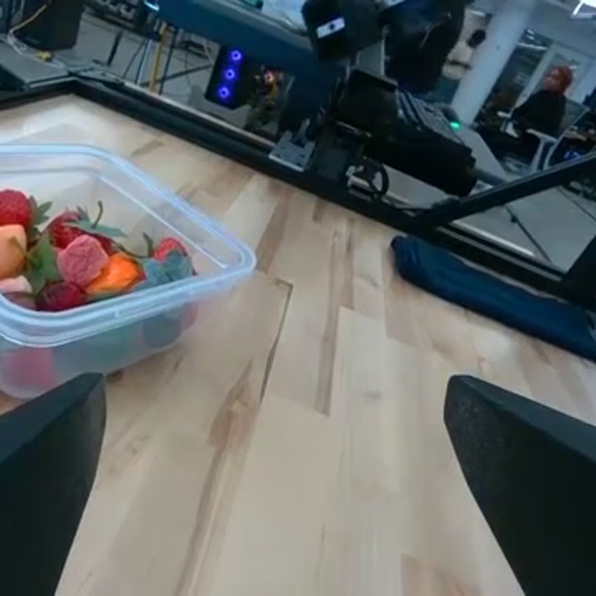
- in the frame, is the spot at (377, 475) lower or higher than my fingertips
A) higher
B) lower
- B
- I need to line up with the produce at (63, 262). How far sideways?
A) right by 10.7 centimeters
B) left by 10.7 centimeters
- B
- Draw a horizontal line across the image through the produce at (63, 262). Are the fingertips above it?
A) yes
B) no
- B
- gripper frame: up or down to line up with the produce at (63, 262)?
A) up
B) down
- B
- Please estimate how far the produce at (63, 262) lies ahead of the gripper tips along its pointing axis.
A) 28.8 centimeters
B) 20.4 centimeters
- B
